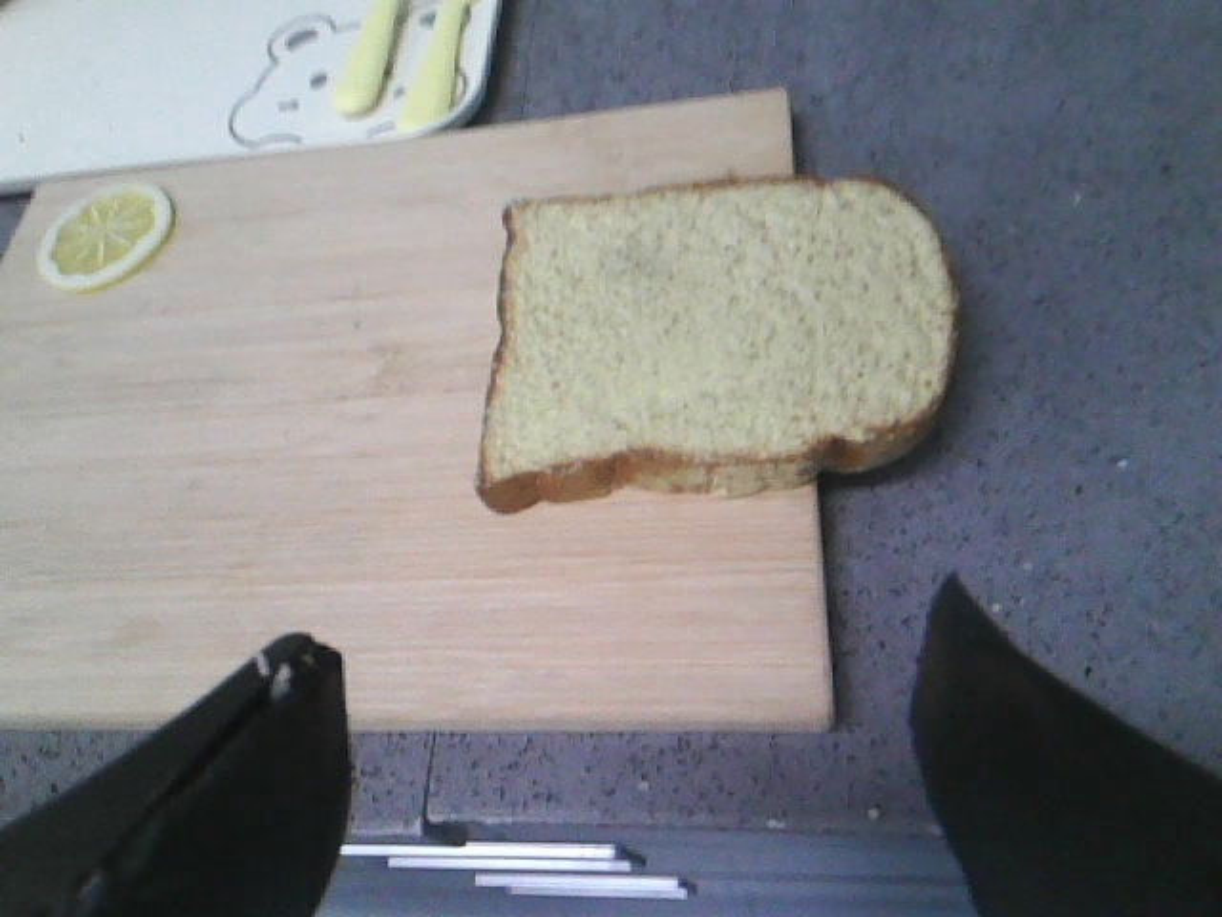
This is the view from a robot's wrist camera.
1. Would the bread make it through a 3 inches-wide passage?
no
